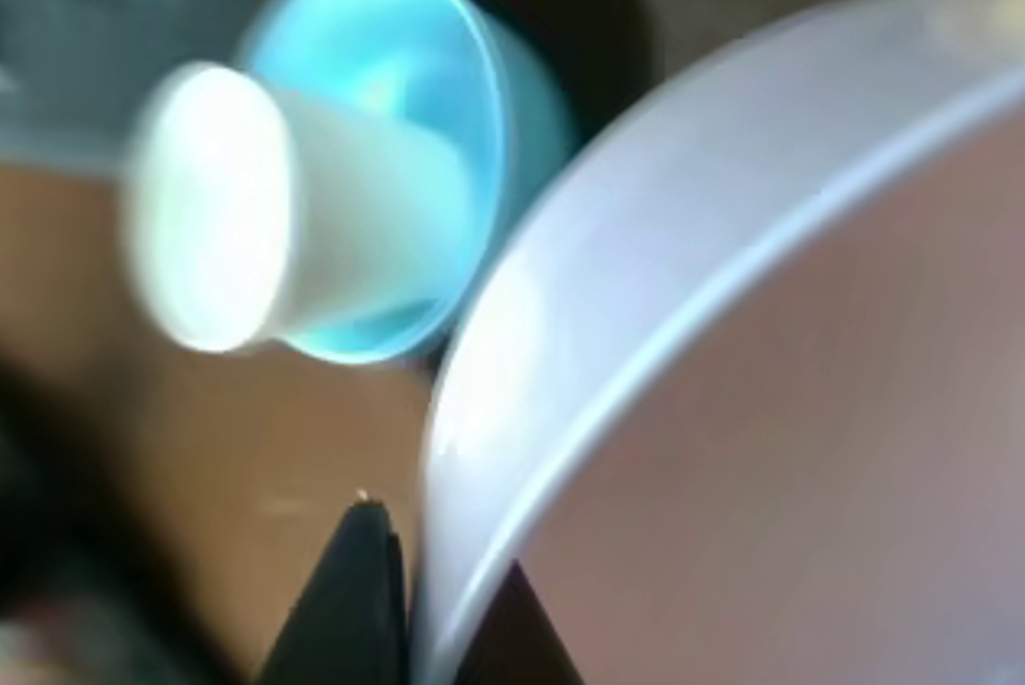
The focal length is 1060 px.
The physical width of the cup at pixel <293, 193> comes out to 9.4 centimetres.
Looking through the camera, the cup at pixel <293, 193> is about 26.3 centimetres away.
